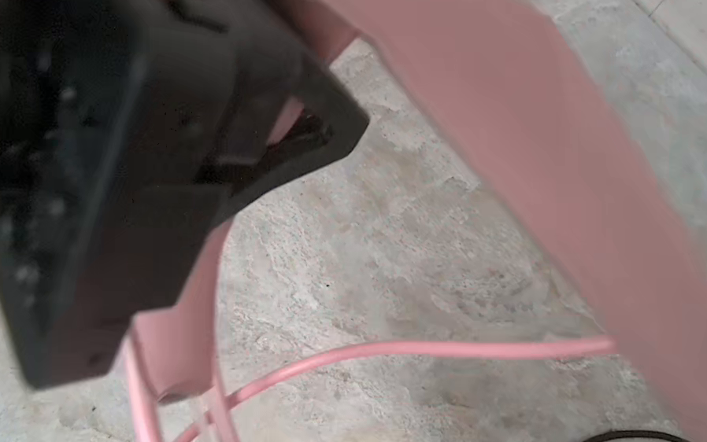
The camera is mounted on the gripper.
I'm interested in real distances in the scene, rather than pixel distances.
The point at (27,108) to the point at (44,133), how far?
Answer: roughly 0.4 cm
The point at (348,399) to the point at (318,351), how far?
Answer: roughly 3.7 cm
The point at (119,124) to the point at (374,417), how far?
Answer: roughly 32.5 cm
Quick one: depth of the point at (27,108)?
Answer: roughly 7.9 cm
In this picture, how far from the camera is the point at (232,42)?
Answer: roughly 7.0 cm
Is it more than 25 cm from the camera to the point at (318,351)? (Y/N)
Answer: Y
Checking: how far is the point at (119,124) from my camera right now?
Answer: roughly 6.5 cm
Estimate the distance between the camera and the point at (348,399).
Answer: roughly 35.9 cm
